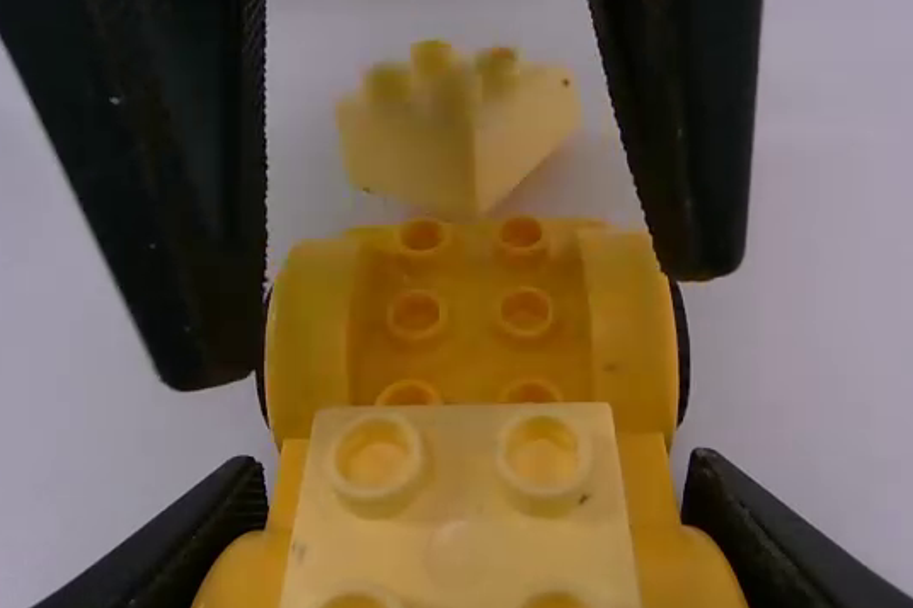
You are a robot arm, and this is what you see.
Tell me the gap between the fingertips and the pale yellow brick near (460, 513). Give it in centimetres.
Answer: 3.3 centimetres
